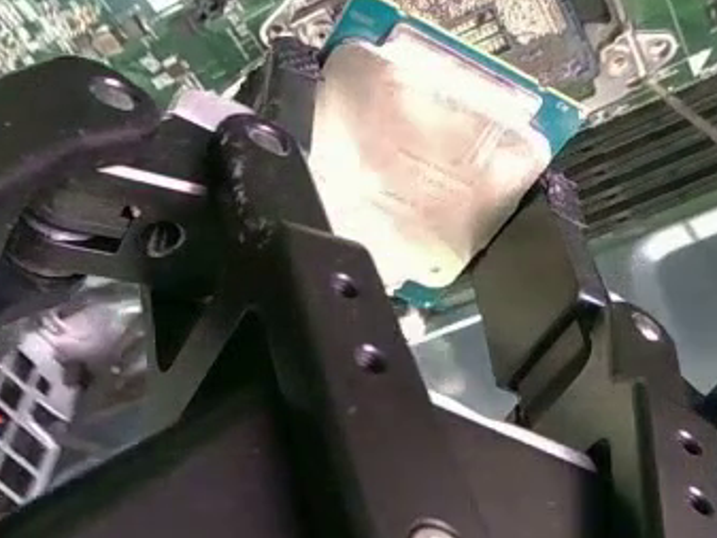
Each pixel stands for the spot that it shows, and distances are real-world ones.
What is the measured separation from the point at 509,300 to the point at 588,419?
0.04m

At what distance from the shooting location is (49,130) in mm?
90

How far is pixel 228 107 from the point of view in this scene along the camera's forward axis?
0.12m

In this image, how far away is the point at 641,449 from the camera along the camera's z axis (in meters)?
0.09

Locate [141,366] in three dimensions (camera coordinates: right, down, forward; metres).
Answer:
(-0.089, 0.039, 0.348)

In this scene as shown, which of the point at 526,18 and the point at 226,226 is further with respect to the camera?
the point at 526,18

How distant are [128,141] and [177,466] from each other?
0.147 ft

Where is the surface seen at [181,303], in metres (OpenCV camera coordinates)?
(-0.023, 0.004, 0.110)

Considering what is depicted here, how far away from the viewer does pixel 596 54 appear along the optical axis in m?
0.23

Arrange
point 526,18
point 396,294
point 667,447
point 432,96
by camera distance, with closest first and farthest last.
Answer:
point 667,447 < point 432,96 < point 396,294 < point 526,18

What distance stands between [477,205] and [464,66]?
2.6 cm

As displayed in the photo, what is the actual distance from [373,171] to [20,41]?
14.6 cm

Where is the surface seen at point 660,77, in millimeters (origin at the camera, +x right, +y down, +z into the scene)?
(88, -56, 242)

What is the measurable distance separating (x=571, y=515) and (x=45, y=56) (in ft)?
0.70

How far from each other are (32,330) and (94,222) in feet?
0.84

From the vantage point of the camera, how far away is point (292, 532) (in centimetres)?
6.8

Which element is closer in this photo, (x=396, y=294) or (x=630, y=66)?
(x=396, y=294)

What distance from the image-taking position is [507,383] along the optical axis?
13.2 centimetres

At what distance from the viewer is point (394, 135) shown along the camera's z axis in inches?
5.53

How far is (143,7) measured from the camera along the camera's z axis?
23.2 cm

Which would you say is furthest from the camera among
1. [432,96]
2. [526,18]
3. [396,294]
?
[526,18]

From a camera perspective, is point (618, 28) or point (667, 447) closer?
point (667, 447)

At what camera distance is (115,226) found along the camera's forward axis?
0.336ft
